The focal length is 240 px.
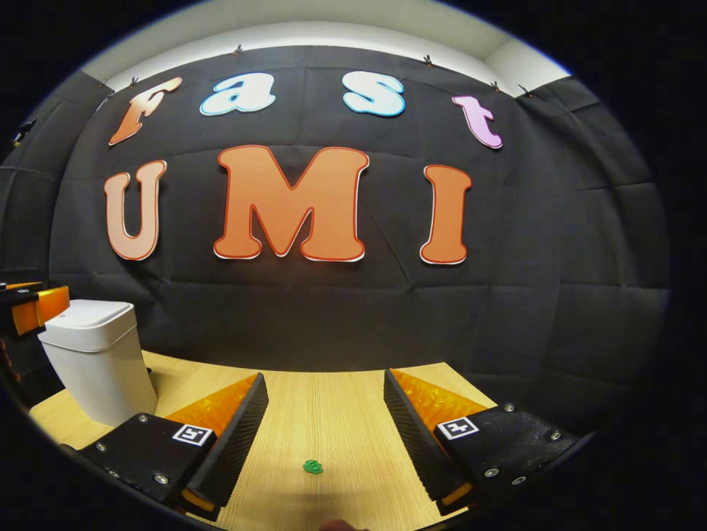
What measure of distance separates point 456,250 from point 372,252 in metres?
0.231

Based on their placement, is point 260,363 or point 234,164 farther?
point 260,363

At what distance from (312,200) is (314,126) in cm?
22.4

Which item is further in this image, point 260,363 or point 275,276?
point 260,363

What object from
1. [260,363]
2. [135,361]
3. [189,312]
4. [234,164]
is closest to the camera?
[135,361]

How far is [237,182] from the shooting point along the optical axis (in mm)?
465

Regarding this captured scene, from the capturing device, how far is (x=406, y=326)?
607 millimetres

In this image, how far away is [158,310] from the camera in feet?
1.609

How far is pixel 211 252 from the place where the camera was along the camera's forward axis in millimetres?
489

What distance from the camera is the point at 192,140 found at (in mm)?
431

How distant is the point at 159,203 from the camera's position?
0.440m

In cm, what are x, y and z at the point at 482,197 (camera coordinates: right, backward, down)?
(36.3, -56.0, -21.1)

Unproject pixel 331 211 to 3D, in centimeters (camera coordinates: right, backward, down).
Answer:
(-4.6, -51.0, -13.7)

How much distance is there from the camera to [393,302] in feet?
1.917

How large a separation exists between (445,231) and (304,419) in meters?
0.595

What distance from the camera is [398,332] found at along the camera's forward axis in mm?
608

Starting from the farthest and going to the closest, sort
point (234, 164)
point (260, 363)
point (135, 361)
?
point (260, 363)
point (234, 164)
point (135, 361)

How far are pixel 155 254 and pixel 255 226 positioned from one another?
0.309m

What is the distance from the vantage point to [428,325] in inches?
24.35

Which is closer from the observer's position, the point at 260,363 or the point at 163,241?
the point at 163,241

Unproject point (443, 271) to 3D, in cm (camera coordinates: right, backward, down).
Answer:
(23.8, -58.6, 1.7)

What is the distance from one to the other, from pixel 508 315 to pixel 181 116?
1235 mm

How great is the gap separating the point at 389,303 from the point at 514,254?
0.442m
